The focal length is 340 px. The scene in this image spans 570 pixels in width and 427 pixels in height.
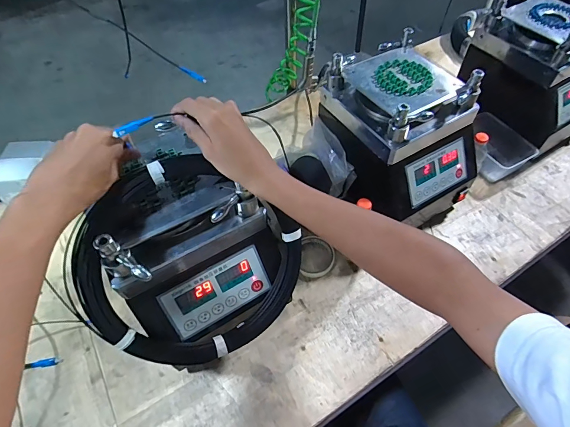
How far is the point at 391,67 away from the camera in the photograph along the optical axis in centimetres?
63.1

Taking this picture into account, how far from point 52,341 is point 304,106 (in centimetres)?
77.6

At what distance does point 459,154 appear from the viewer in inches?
25.75

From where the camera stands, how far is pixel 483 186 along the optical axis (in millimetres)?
795

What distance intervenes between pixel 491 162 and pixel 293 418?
0.672 meters

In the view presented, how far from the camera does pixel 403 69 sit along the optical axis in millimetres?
624

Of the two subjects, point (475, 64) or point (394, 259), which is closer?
point (394, 259)

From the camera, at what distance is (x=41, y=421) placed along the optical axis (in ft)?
1.864

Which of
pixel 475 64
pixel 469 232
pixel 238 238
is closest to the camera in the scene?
pixel 238 238

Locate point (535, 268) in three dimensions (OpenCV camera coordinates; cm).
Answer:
(112.2, 24.5, 147.6)

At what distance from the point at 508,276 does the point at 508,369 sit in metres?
0.483

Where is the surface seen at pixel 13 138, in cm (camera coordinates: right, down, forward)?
(-151.2, -42.3, 203.1)

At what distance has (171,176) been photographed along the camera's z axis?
48.6 centimetres

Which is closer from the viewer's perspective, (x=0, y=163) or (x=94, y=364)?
(x=94, y=364)

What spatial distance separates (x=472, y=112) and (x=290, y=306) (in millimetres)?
494

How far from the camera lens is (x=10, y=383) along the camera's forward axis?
26.6 cm

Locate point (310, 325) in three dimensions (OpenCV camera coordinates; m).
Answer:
(0.049, 0.205, 0.635)

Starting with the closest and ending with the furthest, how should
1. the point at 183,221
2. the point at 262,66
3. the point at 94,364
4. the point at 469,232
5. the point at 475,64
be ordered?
the point at 183,221 < the point at 94,364 < the point at 469,232 < the point at 475,64 < the point at 262,66

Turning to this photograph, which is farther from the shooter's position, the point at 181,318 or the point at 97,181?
the point at 181,318

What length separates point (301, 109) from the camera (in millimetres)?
981

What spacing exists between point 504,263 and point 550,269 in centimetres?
103.6

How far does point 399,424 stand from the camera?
0.598 m

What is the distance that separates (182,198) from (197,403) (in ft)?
1.116
